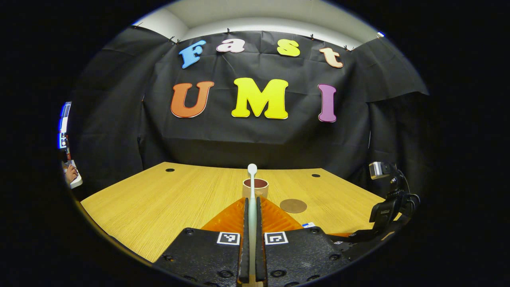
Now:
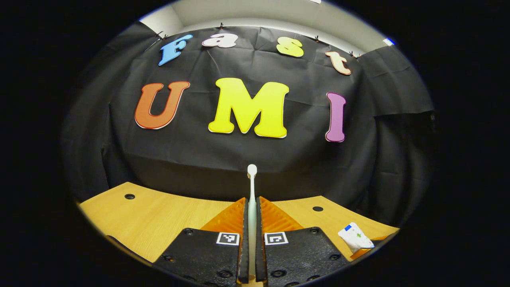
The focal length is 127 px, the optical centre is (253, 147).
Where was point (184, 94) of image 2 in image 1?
[211, 91]
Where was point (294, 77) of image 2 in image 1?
[292, 73]
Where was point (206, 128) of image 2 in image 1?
[230, 114]
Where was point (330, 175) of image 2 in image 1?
[326, 149]
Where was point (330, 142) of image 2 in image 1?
[322, 122]
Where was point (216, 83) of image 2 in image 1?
[234, 82]
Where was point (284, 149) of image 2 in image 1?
[286, 127]
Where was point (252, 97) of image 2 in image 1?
[261, 91]
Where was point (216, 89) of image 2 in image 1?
[234, 86]
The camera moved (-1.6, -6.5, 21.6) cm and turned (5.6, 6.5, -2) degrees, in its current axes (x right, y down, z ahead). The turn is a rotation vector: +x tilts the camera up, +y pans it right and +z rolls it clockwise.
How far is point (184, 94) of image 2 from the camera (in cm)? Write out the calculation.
Same point in image 1: (211, 91)
Lens distortion: too large to triangulate
Estimated depth ≈ 46.4 cm
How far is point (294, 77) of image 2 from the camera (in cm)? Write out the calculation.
Same point in image 1: (292, 73)
Lens distortion: too large to triangulate
Estimated depth ≈ 54.0 cm
